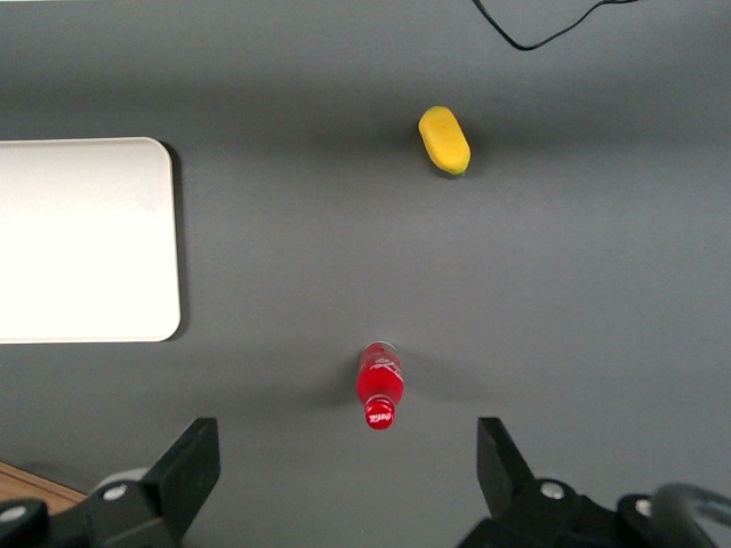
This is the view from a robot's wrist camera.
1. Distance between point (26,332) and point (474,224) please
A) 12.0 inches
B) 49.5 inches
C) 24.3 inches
C
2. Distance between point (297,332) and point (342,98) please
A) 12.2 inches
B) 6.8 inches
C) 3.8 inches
A
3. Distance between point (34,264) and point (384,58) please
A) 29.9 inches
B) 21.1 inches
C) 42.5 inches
B
